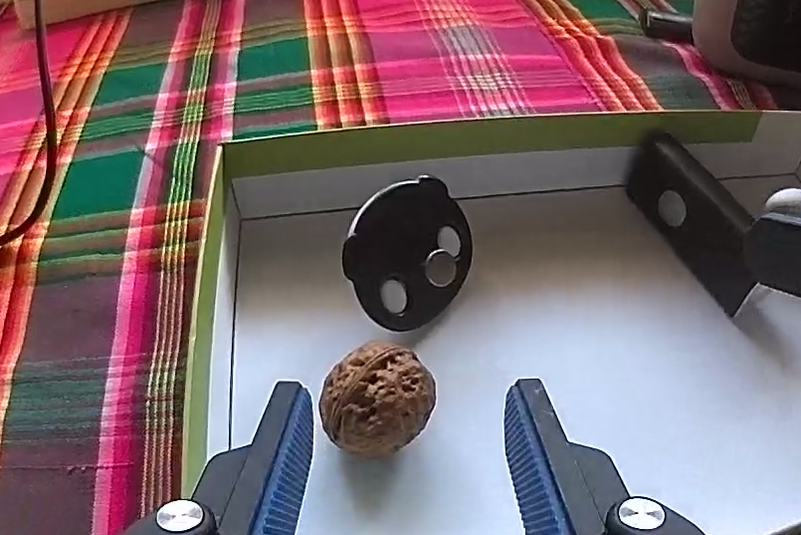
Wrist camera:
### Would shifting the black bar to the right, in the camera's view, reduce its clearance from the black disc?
no

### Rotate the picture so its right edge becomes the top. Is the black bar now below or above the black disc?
above

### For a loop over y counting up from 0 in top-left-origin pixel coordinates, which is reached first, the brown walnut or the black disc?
the black disc

